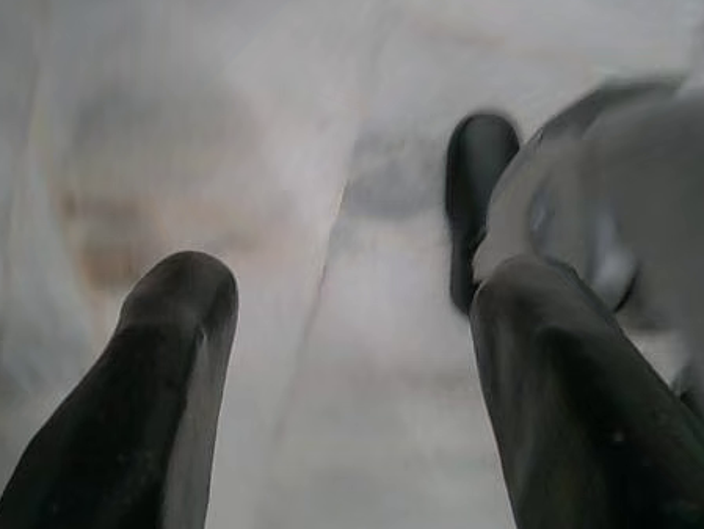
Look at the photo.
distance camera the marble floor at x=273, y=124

around 57.4 centimeters

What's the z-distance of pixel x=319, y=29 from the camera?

around 55.8 centimeters

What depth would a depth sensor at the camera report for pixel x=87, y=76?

around 57.4 centimeters

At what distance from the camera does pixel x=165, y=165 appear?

around 58.5 centimeters

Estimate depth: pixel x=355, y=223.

around 58.9 centimeters

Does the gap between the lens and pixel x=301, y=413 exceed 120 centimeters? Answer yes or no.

no

